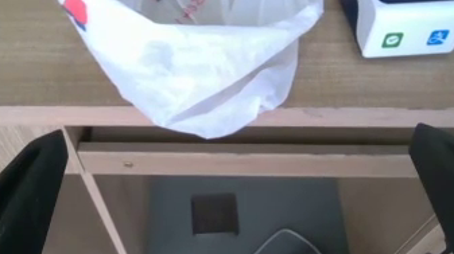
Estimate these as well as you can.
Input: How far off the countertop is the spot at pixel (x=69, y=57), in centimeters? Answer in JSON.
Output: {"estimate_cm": 0}
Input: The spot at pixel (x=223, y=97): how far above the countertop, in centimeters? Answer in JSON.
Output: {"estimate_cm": 3}
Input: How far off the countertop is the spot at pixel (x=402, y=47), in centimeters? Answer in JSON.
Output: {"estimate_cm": 2}
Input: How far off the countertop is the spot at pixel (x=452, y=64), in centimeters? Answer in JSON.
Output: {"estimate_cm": 0}
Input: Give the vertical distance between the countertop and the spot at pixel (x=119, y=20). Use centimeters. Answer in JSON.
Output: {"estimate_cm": 9}
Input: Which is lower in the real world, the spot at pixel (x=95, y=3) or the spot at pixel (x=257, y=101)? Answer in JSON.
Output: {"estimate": "spot at pixel (x=257, y=101)"}
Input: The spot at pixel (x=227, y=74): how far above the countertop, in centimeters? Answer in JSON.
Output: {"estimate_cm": 4}
